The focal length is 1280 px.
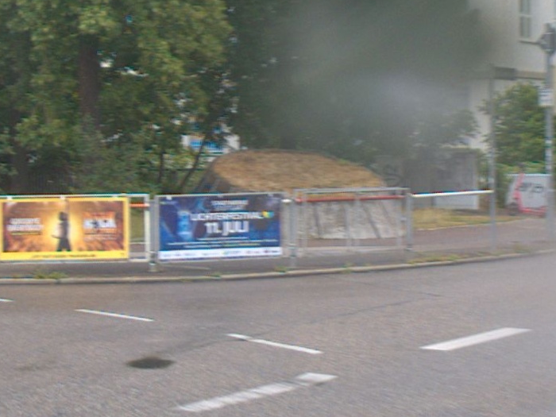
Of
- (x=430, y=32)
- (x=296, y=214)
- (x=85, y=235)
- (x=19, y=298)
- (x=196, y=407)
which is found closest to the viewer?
(x=196, y=407)

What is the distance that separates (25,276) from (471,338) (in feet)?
28.5

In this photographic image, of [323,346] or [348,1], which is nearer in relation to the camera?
[323,346]

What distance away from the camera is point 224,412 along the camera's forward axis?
25.4ft

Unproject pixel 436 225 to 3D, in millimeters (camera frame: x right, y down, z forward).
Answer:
(3186, 313, 25909)

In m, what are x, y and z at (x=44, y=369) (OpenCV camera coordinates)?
(-1.72, 1.14, 9.54)

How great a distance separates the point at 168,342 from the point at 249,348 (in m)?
0.71

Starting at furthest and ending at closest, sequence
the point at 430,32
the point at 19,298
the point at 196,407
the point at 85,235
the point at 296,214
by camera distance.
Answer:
the point at 430,32 > the point at 296,214 > the point at 85,235 > the point at 19,298 > the point at 196,407

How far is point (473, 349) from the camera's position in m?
10.1

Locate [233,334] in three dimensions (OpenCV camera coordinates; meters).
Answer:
(-0.39, 1.05, 11.28)

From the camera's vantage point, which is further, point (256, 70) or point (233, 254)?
point (256, 70)

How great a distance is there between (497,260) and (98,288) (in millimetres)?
6657

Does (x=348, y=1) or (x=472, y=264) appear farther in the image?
(x=348, y=1)

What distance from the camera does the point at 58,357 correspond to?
397 inches

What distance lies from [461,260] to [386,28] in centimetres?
1342

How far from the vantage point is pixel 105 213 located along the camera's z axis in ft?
59.7

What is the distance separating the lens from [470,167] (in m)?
33.9

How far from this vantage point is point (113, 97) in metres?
24.5

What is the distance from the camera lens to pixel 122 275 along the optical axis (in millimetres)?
17725

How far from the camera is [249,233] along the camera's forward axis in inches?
734

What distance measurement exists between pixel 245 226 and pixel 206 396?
10210mm

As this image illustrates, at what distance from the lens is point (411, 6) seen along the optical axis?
30412 mm

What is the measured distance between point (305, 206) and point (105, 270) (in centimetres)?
631
